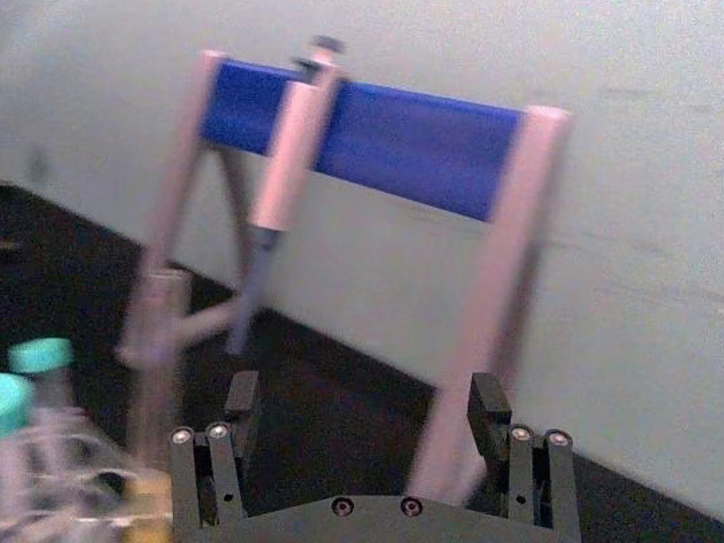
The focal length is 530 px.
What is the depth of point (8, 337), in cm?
47.4
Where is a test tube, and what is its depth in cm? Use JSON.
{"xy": [42, 361], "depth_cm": 26.0}
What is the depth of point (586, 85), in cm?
38.1
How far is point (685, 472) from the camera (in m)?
0.39
